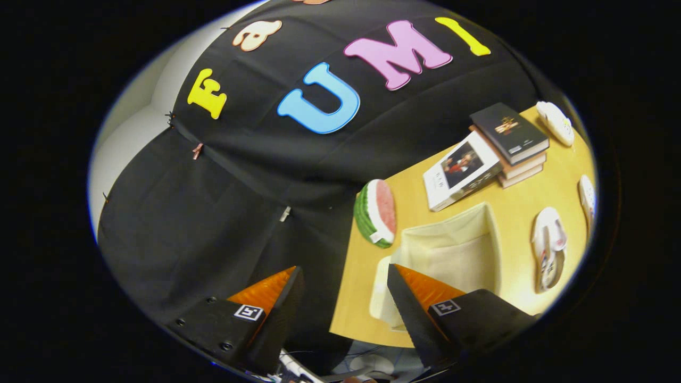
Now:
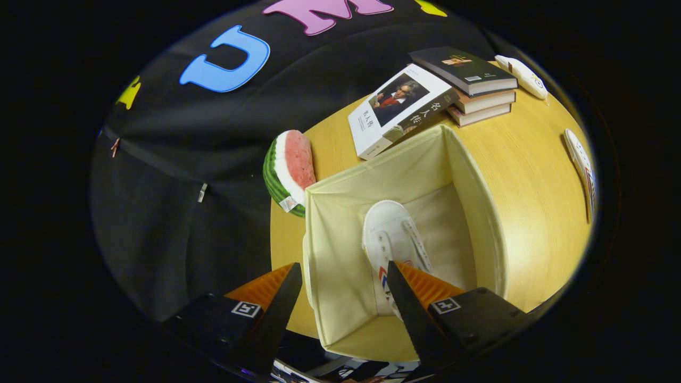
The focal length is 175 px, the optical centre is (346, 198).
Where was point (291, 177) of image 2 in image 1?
[380, 219]
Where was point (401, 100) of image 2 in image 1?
[464, 168]
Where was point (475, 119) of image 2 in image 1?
[514, 182]
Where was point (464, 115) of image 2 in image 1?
[506, 180]
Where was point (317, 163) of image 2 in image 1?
[397, 208]
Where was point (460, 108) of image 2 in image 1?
[504, 174]
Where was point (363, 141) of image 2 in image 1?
[435, 197]
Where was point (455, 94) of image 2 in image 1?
[501, 165]
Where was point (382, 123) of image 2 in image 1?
[450, 186]
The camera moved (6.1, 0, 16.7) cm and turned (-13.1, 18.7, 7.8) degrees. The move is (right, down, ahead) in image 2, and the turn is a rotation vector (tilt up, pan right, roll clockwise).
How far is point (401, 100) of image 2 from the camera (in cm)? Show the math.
Match in image 1: (464, 168)
Lens distortion: too large to triangulate
Depth ≈ 29.8 cm
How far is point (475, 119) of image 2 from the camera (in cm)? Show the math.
Match in image 1: (514, 182)
Lens distortion: too large to triangulate
Depth ≈ 26.2 cm
